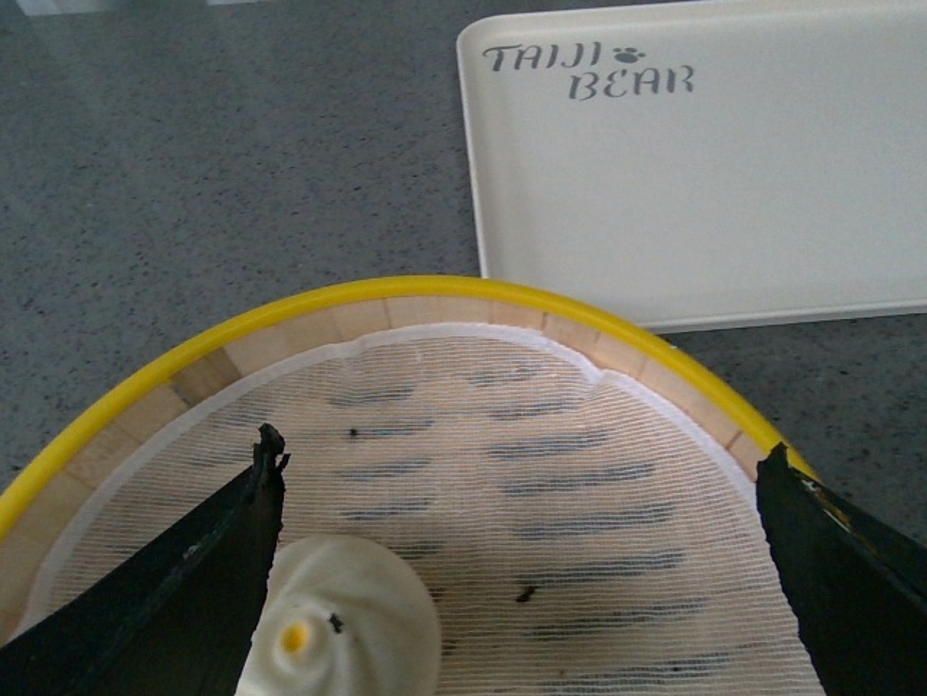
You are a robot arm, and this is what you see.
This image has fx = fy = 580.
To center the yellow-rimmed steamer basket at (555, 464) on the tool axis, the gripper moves 2.1 cm to the right and 5.4 cm down.
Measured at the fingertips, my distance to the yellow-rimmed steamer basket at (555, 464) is 8.8 cm.
